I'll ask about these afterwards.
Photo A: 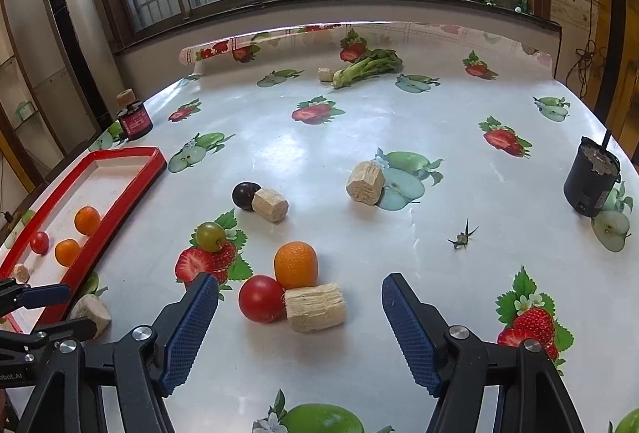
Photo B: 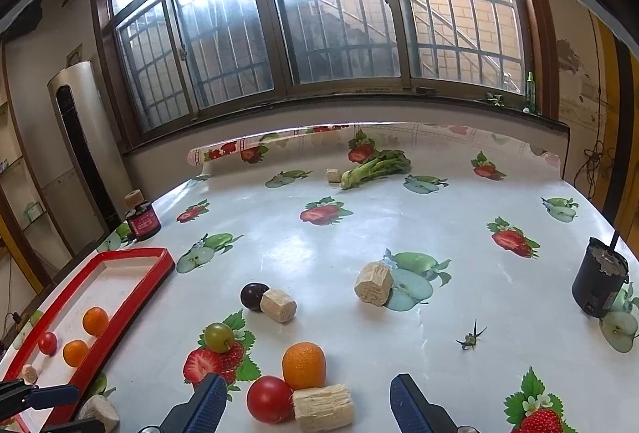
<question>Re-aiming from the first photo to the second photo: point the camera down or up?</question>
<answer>up</answer>
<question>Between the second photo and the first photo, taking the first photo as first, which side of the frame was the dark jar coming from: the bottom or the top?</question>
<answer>the top</answer>
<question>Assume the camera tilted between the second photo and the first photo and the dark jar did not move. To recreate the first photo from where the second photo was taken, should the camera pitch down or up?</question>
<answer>down</answer>
